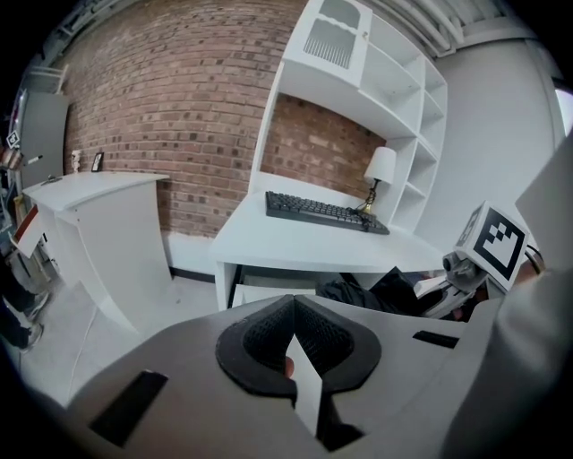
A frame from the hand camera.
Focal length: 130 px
[request] what's the real distance pixel (x=413, y=193) to pixel (x=386, y=194)
In centimetres, please. No need to be exact.
[reply] 24 centimeters.
[request] camera to pixel (x=249, y=161) distance pls
In centimetres, please. No need to be exact.
[reply] 68 centimeters.
[request] Which one's nearer, pixel (x=296, y=148) or pixel (x=254, y=321)?
[reply] Pixel (x=254, y=321).
[request] Is pixel (x=412, y=270) located more distant from the camera compared to pixel (x=243, y=119)? (Y/N)
[reply] N.
